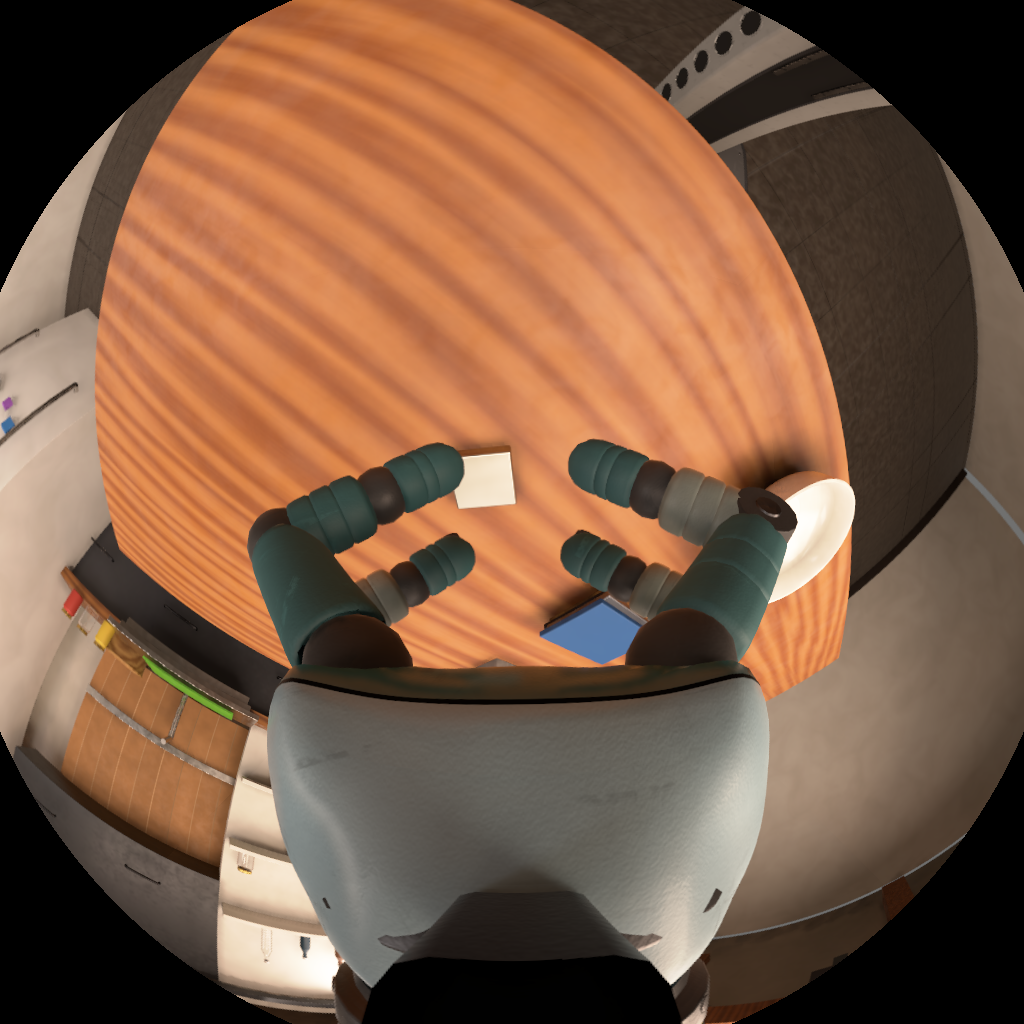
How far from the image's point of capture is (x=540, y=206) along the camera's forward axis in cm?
14.5

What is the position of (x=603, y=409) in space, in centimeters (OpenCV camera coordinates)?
(6.8, -7.6, 23.4)

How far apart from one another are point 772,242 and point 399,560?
0.445 metres

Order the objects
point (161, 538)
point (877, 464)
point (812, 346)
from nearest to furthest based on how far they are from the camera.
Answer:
point (812, 346) → point (161, 538) → point (877, 464)

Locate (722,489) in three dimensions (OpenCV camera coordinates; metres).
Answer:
(0.051, -0.005, 0.070)

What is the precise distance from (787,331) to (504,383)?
23.9cm

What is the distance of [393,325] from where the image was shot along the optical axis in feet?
0.635

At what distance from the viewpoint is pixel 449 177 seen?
0.130 meters

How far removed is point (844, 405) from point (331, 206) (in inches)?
79.52

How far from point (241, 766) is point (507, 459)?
215.6 centimetres

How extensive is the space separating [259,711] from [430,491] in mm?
2111

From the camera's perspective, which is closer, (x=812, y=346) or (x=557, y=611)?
(x=812, y=346)

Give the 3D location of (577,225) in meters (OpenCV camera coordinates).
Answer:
(0.041, -0.178, 0.152)

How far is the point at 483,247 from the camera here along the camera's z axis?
0.535 ft

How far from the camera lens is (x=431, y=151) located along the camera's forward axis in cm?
11.6

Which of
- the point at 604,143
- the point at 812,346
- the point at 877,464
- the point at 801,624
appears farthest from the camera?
the point at 877,464

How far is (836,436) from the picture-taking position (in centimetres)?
23.1

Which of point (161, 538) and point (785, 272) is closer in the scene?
point (785, 272)

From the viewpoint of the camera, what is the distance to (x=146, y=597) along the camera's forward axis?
1027mm

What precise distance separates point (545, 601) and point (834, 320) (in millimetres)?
1693

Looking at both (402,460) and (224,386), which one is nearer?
(402,460)

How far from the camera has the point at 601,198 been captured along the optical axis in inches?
5.47

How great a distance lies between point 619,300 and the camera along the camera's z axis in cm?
18.3
